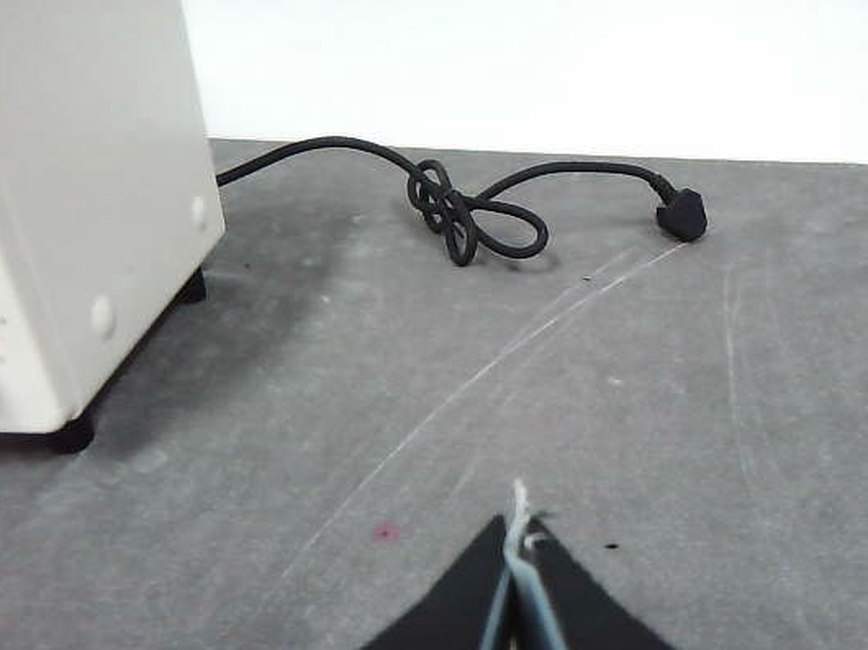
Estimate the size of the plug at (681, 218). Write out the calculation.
True span ≈ 3.3 cm
Edge pixels: (668, 232), (702, 198)
Span in pixels = √((702 - 668)² + (232 - 198)²) = 48 px
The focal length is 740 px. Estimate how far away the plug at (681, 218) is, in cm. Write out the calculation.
Distance from the camera = focal length × true span / span in pixels = 740 × 3.3 / 48 = 50.9 cm
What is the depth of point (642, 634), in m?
0.088
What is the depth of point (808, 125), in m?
0.683
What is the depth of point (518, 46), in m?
0.654
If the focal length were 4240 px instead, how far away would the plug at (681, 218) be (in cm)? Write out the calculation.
Distance from the camera = focal length × true span / span in pixels = 4240 × 3.3 / 48 = 291.5 cm
